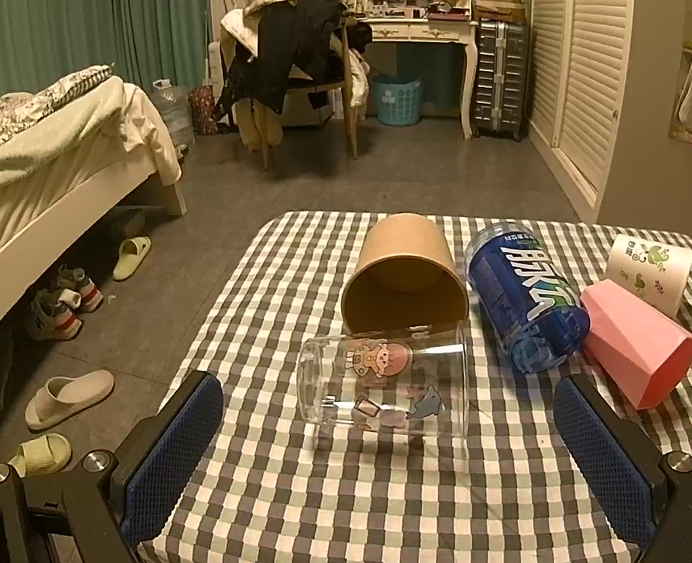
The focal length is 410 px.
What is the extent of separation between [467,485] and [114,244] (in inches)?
66.05

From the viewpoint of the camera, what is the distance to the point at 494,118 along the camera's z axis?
7.030ft

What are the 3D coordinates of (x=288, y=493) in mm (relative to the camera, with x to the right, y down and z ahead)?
(-36, 126, 217)

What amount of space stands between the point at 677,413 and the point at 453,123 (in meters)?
2.595

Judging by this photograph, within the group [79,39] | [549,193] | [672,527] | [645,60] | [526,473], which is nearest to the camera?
[672,527]

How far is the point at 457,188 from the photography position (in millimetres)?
1717

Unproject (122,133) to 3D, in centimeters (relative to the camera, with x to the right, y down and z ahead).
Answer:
(-77.9, -48.8, 117.0)

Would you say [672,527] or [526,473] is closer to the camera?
[672,527]

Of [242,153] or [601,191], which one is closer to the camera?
[601,191]

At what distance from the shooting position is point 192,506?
0.679 feet

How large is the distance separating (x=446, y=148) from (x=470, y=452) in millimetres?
2123

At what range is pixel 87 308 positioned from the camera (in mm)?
1145

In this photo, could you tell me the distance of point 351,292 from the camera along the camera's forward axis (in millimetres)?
283

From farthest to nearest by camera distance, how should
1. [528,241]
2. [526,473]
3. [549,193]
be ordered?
[549,193] > [528,241] > [526,473]

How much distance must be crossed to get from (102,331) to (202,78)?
8.354ft

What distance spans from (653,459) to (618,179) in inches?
55.49

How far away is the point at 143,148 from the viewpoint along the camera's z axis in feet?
4.321

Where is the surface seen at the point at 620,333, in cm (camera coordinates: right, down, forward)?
(18.9, 3.9, 23.3)

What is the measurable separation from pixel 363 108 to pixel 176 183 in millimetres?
1542

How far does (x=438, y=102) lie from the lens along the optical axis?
2.475 meters

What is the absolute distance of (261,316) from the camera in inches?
13.40

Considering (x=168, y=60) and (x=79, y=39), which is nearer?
(x=79, y=39)

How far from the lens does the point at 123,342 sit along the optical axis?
1053mm
